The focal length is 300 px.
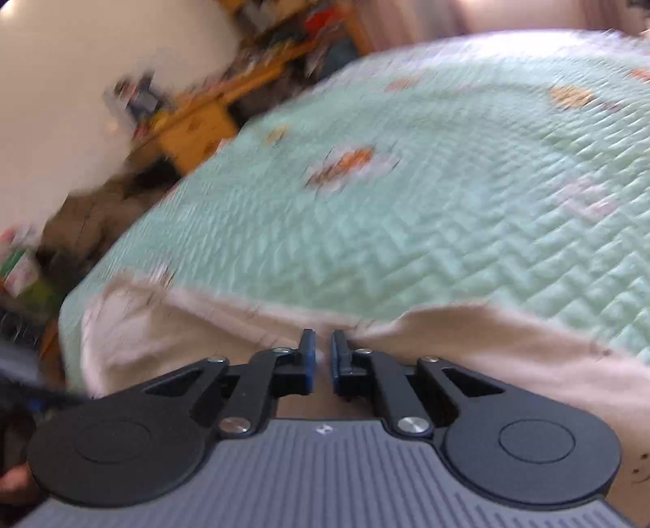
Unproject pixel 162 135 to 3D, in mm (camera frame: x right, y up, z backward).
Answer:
(-809, 650, -1271)

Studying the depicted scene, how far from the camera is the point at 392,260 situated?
0.221m

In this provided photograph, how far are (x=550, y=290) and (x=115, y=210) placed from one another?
1.522 metres

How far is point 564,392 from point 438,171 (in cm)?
24.3

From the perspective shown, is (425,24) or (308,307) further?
(425,24)

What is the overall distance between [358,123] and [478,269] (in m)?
0.416

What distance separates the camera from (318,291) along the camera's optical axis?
0.759 ft

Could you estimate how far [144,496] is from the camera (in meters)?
0.034

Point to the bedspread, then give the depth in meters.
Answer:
(426, 203), 0.253 meters

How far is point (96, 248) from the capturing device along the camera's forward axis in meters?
1.074

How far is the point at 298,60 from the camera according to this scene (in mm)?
2020

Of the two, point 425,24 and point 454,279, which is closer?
point 454,279

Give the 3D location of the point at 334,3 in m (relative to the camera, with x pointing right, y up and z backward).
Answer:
(0.067, 1.866, -1.587)

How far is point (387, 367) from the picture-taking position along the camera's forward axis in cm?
8.4

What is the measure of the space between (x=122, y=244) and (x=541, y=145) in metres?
0.839

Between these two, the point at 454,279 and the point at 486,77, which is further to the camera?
the point at 486,77

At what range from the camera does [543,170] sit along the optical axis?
214mm

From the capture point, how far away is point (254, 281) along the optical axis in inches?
11.04
